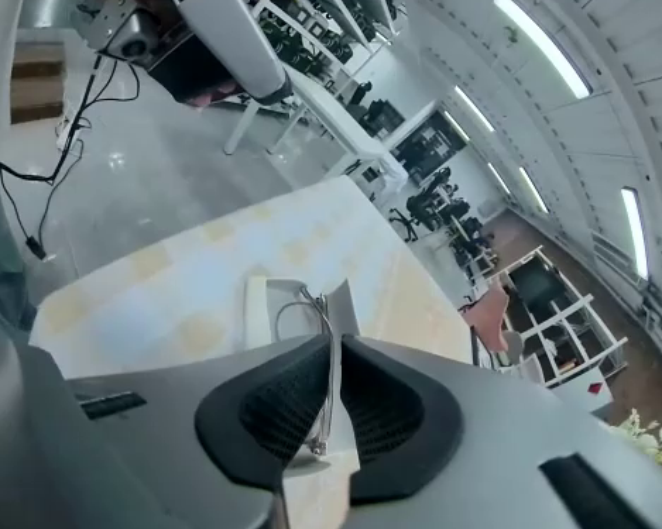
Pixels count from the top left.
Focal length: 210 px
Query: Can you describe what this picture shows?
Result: A gripper with black padded fingers reaches over a table with a pale checked covering, in a large workshop-like room with a curved white ceiling, strip lights and equipment in the background.
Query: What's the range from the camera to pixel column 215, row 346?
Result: 14.9 cm
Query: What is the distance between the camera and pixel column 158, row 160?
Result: 98.1 cm
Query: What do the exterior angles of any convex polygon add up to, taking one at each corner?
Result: They add up to 360 degrees.
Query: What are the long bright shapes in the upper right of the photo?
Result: They are strip lights on the ceiling.
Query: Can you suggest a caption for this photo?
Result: A robot gripper at work over a checked tabletop in a bright workshop.
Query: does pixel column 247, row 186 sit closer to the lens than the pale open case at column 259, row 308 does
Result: no
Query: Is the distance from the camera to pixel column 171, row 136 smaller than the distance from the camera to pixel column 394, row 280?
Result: no
